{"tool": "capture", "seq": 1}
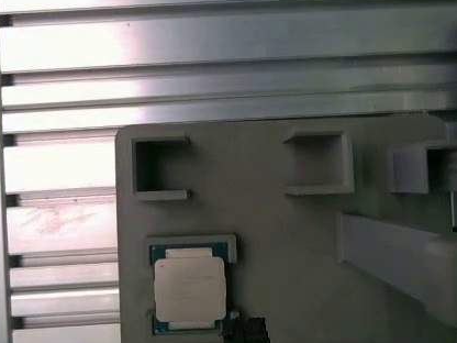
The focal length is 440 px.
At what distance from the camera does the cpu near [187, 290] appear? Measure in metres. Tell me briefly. 0.264 m.
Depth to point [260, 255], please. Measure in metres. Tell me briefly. It's about 0.281 m away.
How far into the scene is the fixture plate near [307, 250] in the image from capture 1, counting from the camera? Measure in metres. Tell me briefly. 0.283 m from the camera.
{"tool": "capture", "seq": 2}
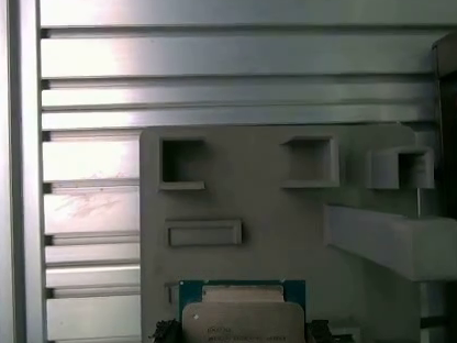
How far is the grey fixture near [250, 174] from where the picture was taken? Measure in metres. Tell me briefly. I'd say 0.337 m.
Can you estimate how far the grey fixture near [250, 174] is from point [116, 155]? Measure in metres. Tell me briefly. Close to 0.104 m.
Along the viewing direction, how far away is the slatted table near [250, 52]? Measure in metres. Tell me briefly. Roughly 0.345 m from the viewpoint.
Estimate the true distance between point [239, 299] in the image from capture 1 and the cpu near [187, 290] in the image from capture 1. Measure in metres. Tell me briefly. Best guess: 0.038 m.
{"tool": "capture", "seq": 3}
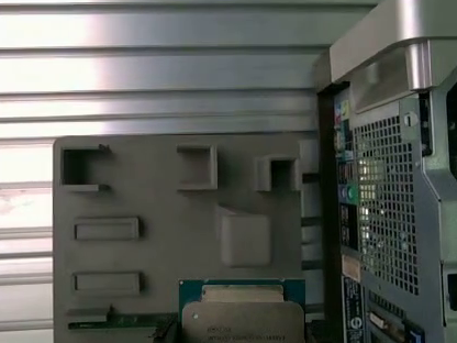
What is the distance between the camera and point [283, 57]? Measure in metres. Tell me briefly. Maybe 0.404 m.
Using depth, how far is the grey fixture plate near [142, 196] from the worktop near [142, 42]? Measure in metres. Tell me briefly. Roughly 0.139 m.
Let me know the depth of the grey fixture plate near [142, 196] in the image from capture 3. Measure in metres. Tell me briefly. Estimated at 0.381 m.
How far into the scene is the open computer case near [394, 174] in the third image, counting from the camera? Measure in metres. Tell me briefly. Roughly 0.286 m from the viewpoint.
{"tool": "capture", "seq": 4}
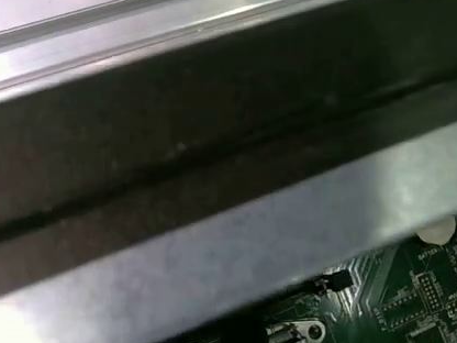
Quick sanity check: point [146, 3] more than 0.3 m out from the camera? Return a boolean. False
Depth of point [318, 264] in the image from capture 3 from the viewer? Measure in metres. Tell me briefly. Around 0.403 m.
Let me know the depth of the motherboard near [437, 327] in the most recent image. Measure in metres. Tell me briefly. It's roughly 0.190 m from the lens.
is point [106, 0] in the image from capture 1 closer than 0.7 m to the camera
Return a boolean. True
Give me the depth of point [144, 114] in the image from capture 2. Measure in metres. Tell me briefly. The depth is 0.337 m.
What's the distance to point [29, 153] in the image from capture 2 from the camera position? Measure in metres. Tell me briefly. About 0.327 m from the camera.
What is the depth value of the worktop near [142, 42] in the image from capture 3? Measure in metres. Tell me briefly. About 0.390 m from the camera.
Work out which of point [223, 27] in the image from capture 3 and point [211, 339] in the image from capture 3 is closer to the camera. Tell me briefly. point [211, 339] in the image from capture 3
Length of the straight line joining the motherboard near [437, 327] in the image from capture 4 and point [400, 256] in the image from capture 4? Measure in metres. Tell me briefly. The distance is about 0.034 m.
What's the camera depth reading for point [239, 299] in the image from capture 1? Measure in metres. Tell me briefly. It's 0.280 m away.
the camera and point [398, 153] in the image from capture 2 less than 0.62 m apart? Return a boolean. True
